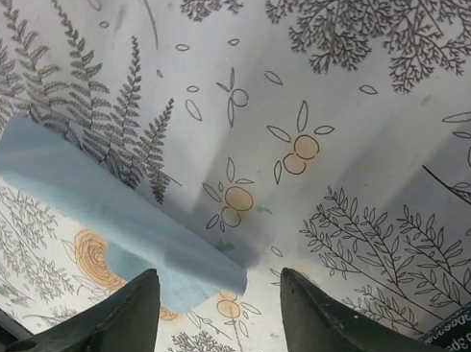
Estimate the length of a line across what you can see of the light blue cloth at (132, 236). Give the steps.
Physical size: about 12.3 cm
Edges: (0, 141), (212, 294)
Size in pixels = sqrt((212 - 0)^2 + (294 - 141)^2) = 261 px
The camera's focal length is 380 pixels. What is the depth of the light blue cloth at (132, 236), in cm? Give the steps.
Distance from the camera = focal length * physical size / size in pixels = 380 * 12.3 / 261 = 17.9 cm
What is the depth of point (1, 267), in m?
0.263
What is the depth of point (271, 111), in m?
0.140
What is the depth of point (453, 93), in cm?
11.5
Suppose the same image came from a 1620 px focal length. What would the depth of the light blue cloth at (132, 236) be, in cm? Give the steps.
Distance from the camera = focal length * physical size / size in pixels = 1620 * 12.3 / 261 = 76.3 cm
